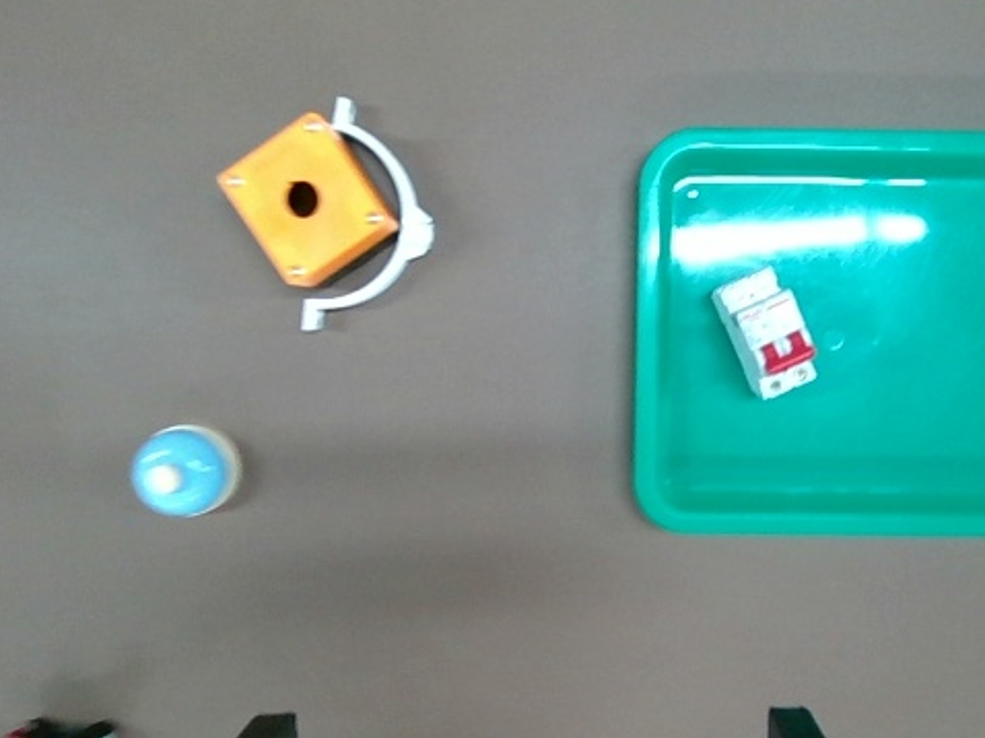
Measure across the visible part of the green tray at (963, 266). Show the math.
True size ≈ 26.0 cm
Edge pixels: (893, 531), (896, 132)
Size in pixels = √((896 − 893)² + (531 − 132)²) = 399 px
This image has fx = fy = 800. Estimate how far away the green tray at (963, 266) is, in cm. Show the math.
Distance = focal length × true size ÷ size in pixels = 800 × 26.0 ÷ 399 = 52.1 cm
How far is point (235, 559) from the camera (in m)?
0.57
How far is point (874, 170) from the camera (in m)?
0.52
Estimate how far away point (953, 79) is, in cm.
51.9
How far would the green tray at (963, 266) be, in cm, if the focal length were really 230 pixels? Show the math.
Distance = focal length × true size ÷ size in pixels = 230 × 26.0 ÷ 399 = 15.0 cm
